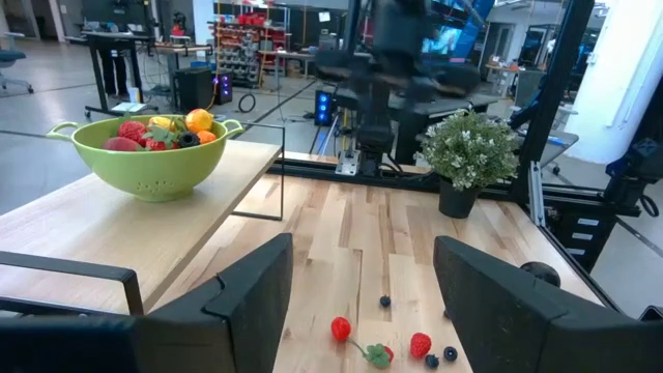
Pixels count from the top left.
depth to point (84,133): 0.36 meters
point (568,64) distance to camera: 0.62 meters
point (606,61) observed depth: 3.31 meters
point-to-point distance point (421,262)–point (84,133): 0.49 meters
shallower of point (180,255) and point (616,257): point (180,255)
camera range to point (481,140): 0.61 meters
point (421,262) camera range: 0.56 meters
